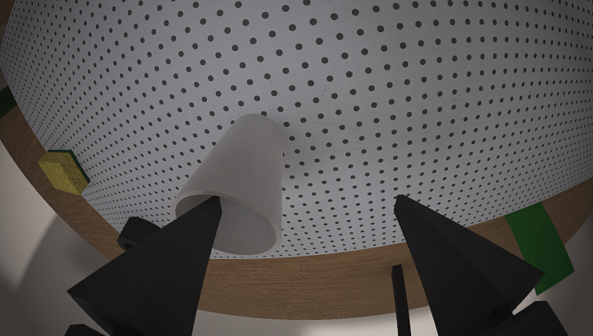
How far off is the sponge from the hand's fingertips in inches? Answer: Approximately 14.7 inches.
